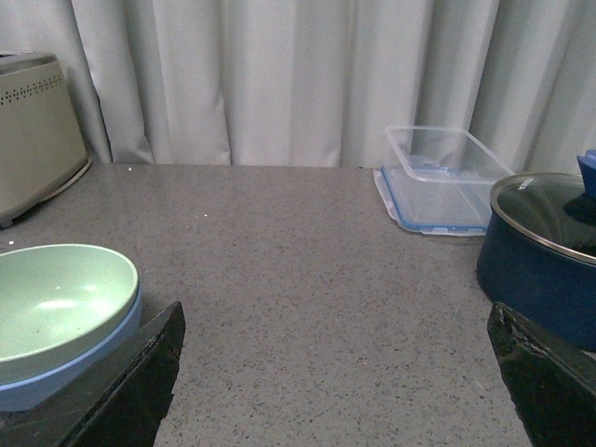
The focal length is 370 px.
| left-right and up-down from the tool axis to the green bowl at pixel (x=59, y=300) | 22 centimeters to the left and 15 centimeters down. |
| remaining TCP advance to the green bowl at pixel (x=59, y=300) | 17 centimeters. |
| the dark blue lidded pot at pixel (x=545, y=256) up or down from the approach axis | Down. |
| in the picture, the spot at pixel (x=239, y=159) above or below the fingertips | Above. |
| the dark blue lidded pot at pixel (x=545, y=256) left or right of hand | Right. |
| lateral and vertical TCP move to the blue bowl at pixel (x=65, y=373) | 15 centimeters to the left and 12 centimeters down. |
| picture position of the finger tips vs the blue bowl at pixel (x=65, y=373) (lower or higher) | Higher. |
